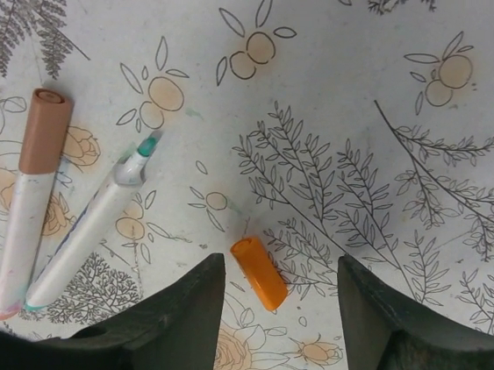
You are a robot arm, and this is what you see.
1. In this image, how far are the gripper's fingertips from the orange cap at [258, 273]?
1.2 cm
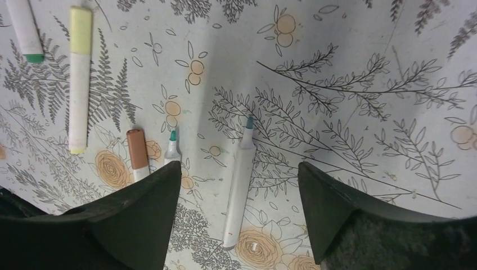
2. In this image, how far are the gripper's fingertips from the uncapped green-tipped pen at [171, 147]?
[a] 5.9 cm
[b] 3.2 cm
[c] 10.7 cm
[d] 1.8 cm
a
